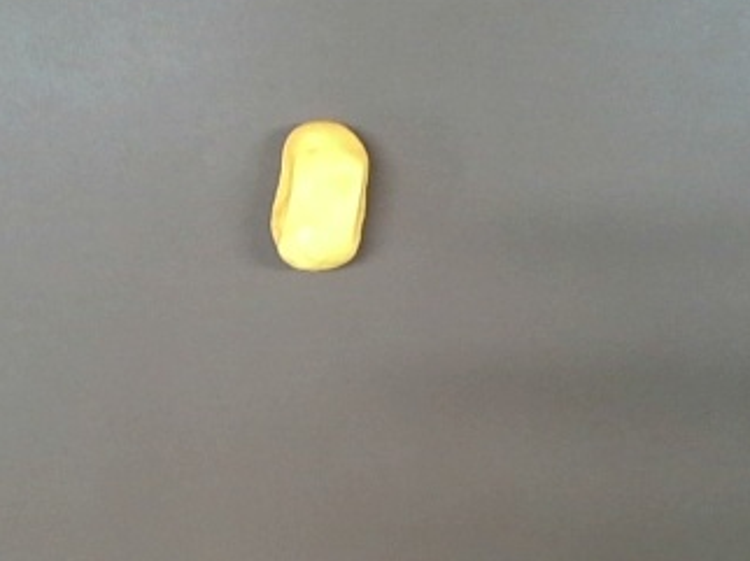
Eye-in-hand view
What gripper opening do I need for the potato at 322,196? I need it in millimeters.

That'd be about 57 millimeters.

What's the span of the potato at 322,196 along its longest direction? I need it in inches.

Probably 3.6 inches.

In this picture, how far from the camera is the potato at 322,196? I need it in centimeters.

Roughly 54.7 centimeters.

